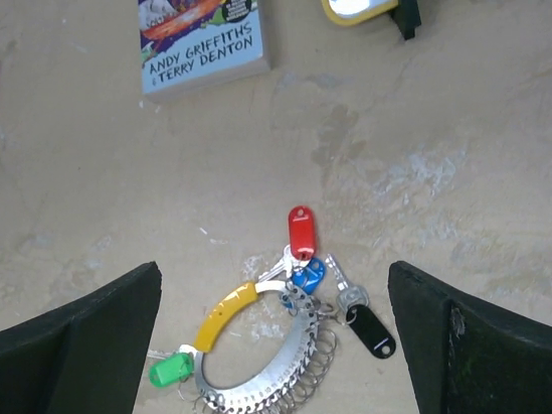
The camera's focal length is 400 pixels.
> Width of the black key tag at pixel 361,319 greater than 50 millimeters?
No.
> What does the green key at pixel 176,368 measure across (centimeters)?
2.2
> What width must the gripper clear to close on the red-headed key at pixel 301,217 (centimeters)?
2.3
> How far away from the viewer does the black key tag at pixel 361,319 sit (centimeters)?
32.1
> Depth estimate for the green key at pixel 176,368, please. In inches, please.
14.0
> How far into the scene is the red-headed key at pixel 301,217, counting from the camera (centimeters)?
34.5
